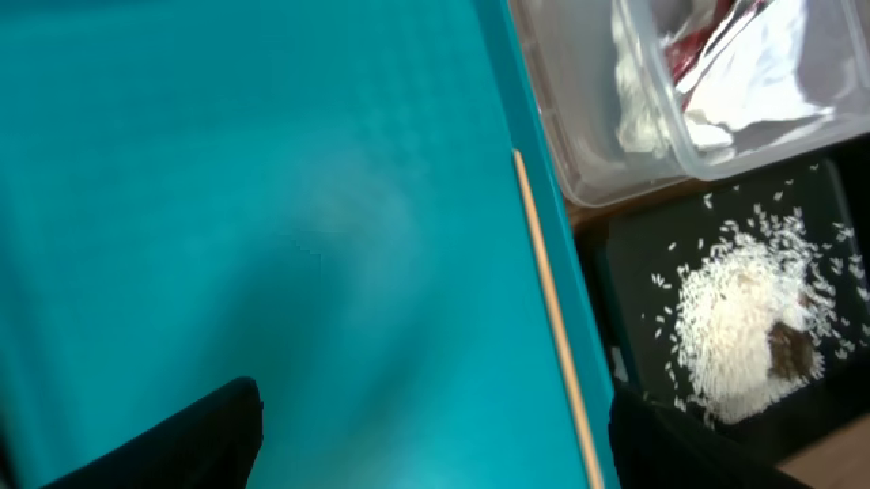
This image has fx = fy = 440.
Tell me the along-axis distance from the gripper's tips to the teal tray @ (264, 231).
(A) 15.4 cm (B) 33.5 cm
(A) 15.4 cm
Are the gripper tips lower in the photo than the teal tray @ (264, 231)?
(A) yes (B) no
(A) yes
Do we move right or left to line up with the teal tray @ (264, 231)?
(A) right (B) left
(B) left
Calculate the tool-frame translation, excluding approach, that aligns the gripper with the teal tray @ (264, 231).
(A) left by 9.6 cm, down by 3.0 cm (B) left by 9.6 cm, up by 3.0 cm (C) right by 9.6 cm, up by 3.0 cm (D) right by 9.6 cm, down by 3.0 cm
(A) left by 9.6 cm, down by 3.0 cm
